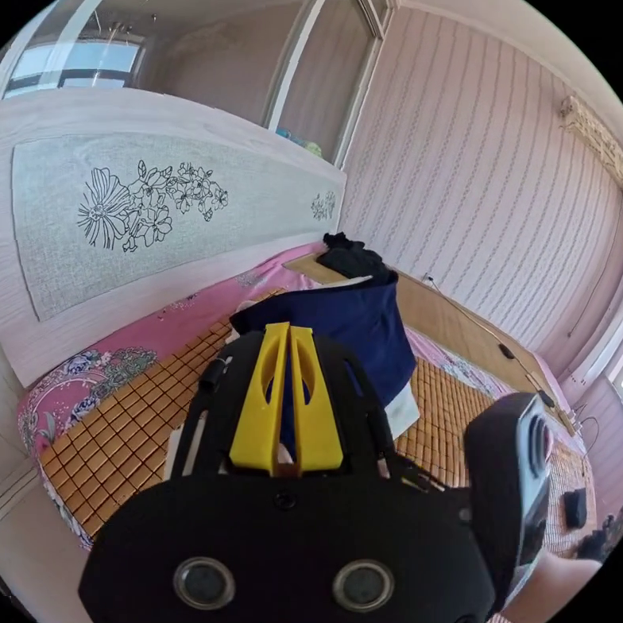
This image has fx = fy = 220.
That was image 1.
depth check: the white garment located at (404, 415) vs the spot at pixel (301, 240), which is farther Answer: the spot at pixel (301, 240)
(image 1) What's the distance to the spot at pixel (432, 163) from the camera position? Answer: roughly 150.8 centimetres
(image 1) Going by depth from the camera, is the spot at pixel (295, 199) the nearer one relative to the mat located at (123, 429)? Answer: no
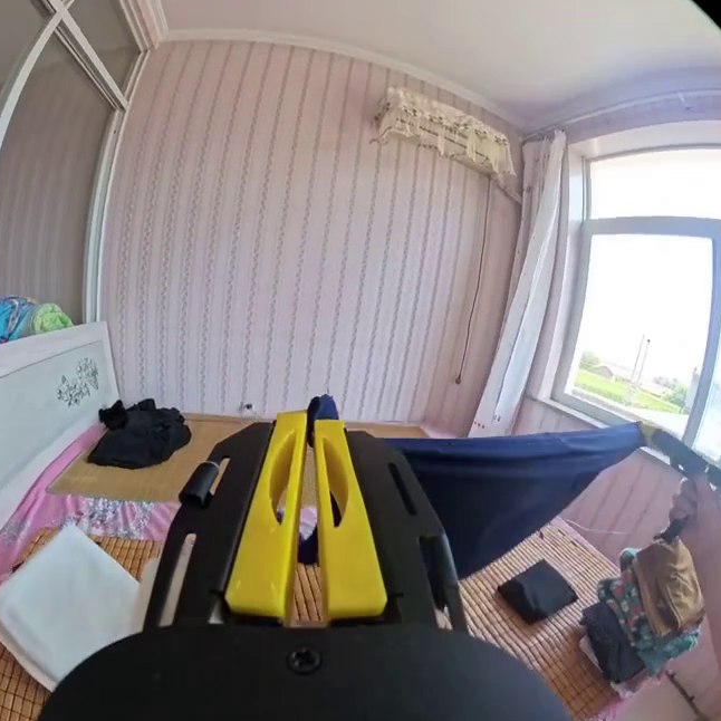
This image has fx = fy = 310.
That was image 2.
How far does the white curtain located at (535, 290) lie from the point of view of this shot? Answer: roughly 239.2 centimetres
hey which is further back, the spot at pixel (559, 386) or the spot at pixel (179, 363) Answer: the spot at pixel (559, 386)
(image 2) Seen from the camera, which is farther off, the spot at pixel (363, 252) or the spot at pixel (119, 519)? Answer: the spot at pixel (363, 252)
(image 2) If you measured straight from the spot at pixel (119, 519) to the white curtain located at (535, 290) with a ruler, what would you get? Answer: roughly 303.7 centimetres
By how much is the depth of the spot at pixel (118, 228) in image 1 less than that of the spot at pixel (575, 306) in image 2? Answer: 207.0 centimetres
